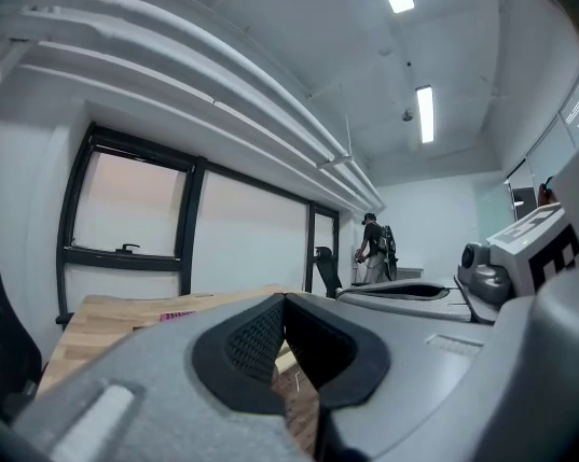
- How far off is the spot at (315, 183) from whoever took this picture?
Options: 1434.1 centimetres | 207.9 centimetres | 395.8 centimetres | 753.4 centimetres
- 207.9 centimetres
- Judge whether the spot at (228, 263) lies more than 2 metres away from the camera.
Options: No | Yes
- No
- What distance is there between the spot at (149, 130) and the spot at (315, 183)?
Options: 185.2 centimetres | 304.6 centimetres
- 185.2 centimetres
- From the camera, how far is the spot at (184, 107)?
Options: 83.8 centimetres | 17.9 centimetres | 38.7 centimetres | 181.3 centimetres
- 83.8 centimetres
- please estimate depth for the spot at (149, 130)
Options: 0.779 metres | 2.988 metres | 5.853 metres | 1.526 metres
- 0.779 metres
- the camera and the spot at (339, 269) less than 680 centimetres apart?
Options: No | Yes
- Yes
